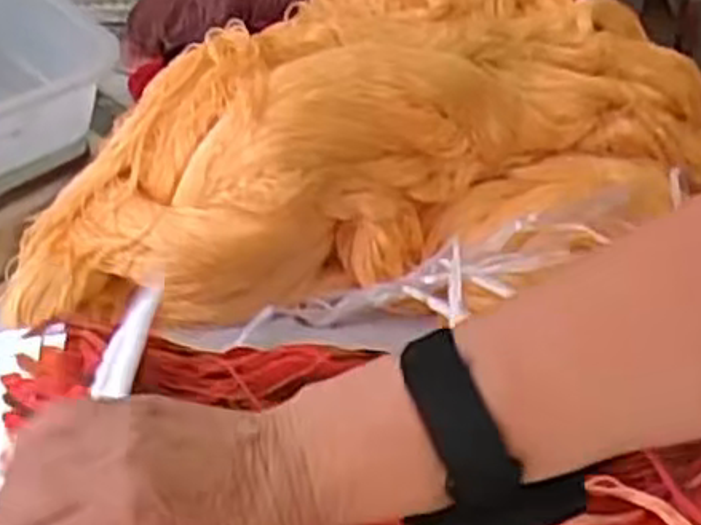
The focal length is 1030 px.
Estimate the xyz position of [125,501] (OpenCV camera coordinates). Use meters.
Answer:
(-0.077, 0.082, 0.351)

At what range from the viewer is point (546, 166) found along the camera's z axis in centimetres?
73.7

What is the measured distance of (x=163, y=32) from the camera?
96.0cm

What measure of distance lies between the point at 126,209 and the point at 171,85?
89 mm

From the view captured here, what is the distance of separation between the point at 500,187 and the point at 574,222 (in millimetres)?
75

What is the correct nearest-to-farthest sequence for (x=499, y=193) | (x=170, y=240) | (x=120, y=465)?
(x=120, y=465)
(x=170, y=240)
(x=499, y=193)

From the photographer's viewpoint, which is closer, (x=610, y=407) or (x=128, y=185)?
(x=610, y=407)

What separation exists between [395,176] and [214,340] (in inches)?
6.61

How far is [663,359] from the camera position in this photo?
1.169 ft

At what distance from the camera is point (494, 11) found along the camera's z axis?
93.9cm

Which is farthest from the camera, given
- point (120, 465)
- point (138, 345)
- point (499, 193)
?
point (499, 193)

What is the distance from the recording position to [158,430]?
1.232ft

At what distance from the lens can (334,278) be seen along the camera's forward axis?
72.3 cm

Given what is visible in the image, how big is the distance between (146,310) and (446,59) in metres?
0.290

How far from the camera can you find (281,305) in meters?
0.691

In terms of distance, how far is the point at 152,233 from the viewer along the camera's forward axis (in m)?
0.641

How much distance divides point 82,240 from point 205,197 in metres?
0.092

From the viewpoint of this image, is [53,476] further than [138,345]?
No

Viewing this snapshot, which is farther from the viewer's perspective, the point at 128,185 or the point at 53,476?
the point at 128,185

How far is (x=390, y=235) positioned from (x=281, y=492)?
31.5 cm

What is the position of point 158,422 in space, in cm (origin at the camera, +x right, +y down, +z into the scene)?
(-7.1, 6.0, 38.2)

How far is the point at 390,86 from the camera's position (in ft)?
2.164

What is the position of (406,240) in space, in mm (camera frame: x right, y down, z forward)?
(36, -15, 683)
